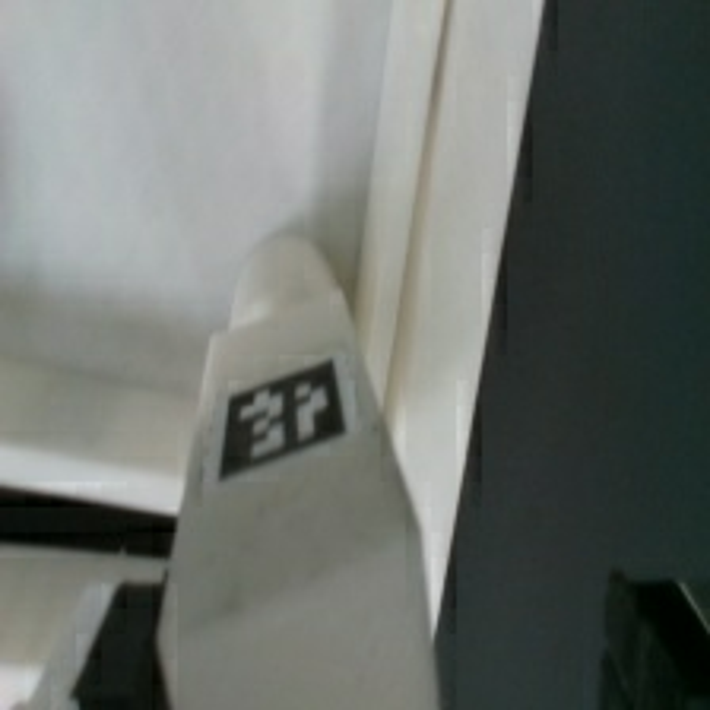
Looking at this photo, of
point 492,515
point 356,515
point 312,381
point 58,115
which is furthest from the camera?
point 492,515

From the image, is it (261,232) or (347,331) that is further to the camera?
(261,232)

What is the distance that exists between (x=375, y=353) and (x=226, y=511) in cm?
6.5

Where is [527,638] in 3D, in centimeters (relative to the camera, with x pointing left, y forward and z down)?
(-6.9, 20.6, 6.7)

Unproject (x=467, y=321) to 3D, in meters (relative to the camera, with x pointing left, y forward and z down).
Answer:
(-0.028, 0.130, -0.004)

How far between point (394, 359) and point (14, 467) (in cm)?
9.6

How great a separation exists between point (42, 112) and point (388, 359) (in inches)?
3.80

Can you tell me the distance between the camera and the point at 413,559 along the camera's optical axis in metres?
0.060

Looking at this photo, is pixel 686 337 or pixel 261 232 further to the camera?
pixel 686 337

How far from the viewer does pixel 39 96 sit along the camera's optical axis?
12.9 cm

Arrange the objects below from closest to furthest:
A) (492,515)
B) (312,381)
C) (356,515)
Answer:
1. (356,515)
2. (312,381)
3. (492,515)

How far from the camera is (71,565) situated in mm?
163

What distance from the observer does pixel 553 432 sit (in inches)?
7.16

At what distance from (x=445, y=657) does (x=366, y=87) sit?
0.432 ft

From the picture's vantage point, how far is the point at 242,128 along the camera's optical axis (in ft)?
0.454

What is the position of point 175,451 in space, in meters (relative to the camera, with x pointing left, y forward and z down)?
(0.051, 0.139, 0.016)

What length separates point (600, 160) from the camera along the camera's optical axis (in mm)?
158

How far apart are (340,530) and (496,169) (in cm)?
7.7

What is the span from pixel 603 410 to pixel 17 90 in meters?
0.191

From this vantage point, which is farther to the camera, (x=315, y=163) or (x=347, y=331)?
(x=315, y=163)

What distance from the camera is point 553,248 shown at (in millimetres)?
163

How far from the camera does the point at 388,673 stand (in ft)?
0.204

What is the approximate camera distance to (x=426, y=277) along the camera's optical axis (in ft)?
0.414
